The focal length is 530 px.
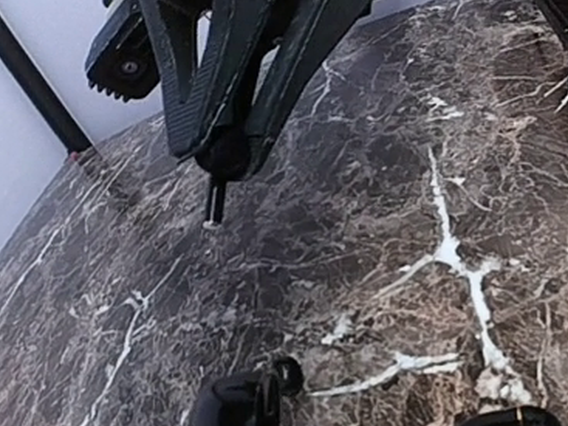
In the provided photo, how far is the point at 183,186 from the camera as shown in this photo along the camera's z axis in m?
0.487

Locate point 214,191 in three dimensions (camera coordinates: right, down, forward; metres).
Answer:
(-0.021, -0.007, 0.162)

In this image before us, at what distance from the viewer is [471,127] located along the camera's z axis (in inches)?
13.20

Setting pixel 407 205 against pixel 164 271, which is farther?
pixel 164 271

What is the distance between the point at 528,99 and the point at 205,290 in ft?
0.823

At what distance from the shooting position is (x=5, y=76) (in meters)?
0.777

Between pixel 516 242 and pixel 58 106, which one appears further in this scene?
pixel 58 106

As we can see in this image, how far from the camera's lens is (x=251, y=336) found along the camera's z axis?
0.288 metres

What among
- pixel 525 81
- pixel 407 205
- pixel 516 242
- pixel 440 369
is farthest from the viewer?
pixel 525 81

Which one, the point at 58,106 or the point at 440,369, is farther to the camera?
the point at 58,106

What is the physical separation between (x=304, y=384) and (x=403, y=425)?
5.8 cm

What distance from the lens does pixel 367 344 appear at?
242mm

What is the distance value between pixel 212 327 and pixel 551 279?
193 millimetres

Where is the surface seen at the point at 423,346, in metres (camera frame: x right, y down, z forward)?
(0.062, 0.059, 0.226)

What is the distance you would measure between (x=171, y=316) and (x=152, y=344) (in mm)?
23

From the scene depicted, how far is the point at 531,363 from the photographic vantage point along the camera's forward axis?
191 millimetres

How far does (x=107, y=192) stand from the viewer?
1.942 feet

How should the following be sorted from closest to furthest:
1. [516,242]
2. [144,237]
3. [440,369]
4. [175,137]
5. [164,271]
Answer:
[175,137], [440,369], [516,242], [164,271], [144,237]

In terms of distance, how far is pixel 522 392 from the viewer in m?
0.183

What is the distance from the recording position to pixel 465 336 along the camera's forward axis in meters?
0.218

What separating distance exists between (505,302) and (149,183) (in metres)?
0.403

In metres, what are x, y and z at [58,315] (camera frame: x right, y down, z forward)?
(-0.198, 0.085, 0.429)

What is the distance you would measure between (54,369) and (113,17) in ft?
0.874
